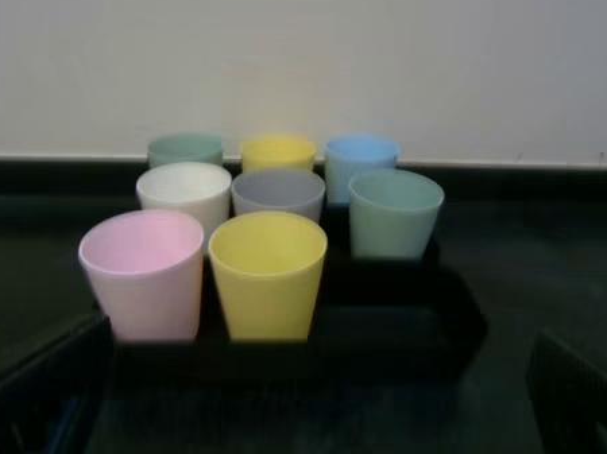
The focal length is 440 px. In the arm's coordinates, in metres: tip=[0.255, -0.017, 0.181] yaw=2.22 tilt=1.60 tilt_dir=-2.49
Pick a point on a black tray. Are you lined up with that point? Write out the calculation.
Black tray: at (366, 344)
Spot straight below the gripper: below the picture
Error right in the picture ≈ 0.036 m
Error up in the picture ≈ 0.136 m
Picture right, in the arm's axes = (cos(yaw), sin(yaw)) = (cos(2.22), sin(2.22)) = (-0.605, 0.797)
Picture up, in the arm's axes = (-sin(yaw), cos(yaw)) = (-0.797, -0.605)
Move = error right × picture right + error up × picture up = 0.036 × (-0.605, 0.797) + 0.136 × (-0.797, -0.605) = (-0.130, -0.054) m
New position = tip + move = (0.255, -0.017) + (-0.130, -0.054) = (0.125, -0.071) m
Distance to move = √((-0.130)² + (-0.054)²) = 0.141 m
Lined up (within 0.02 m)? 0.141 ≥ 0.02, so no
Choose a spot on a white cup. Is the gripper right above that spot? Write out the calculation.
White cup: at (186, 186)
Spot straight below the gripper: below the picture
Error right in the picture ≈ -0.112 m
Error up in the picture ≈ 0.269 m
Picture right, in the arm's axes = (cos(yaw), sin(yaw)) = (cos(2.22), sin(2.22)) = (-0.605, 0.797)
Picture up, in the arm's axes = (-sin(yaw), cos(yaw)) = (-0.797, -0.605)
Move = error right × picture right + error up × picture up = -0.112 × (-0.605, 0.797) + 0.269 × (-0.797, -0.605) = (-0.147, -0.252) m
New position = tip + move = (0.255, -0.017) + (-0.147, -0.252) = (0.108, -0.269) m
Distance to move = √((-0.147)² + (-0.252)²) = 0.292 m
Lined up (within 0.02 m)? 0.292 ≥ 0.02, so no
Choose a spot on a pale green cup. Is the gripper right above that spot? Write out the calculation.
Pale green cup: at (378, 212)
Spot straight below the gripper: below the picture
Error right in the picture ≈ 0.045 m
Error up in the picture ≈ 0.225 m
Picture right, in the arm's axes = (cos(yaw), sin(yaw)) = (cos(2.22), sin(2.22)) = (-0.605, 0.797)
Picture up, in the arm's axes = (-sin(yaw), cos(yaw)) = (-0.797, -0.605)
Move = error right × picture right + error up × picture up = 0.045 × (-0.605, 0.797) + 0.225 × (-0.797, -0.605) = (-0.207, -0.100) m
New position = tip + move = (0.255, -0.017) + (-0.207, -0.100) = (0.048, -0.117) m
Distance to move = √((-0.207)² + (-0.100)²) = 0.230 m
Lined up (within 0.02 m)? 0.230 ≥ 0.02, so no
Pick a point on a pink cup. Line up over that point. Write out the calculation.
Pink cup: at (140, 251)
Spot straight below the gripper: below the picture
Error right in the picture ≈ -0.115 m
Error up in the picture ≈ 0.173 m
Picture right, in the arm's axes = (cos(yaw), sin(yaw)) = (cos(2.22), sin(2.22)) = (-0.605, 0.797)
Picture up, in the arm's axes = (-sin(yaw), cos(yaw)) = (-0.797, -0.605)
Move = error right × picture right + error up × picture up = -0.115 × (-0.605, 0.797) + 0.173 × (-0.797, -0.605) = (-0.068, -0.196) m
New position = tip + move = (0.255, -0.017) + (-0.068, -0.196) = (0.187, -0.213) m
Distance to move = √((-0.068)² + (-0.196)²) = 0.207 m
Lined up to begin with (within 0.02 m)? 0.207 ≥ 0.02, so no
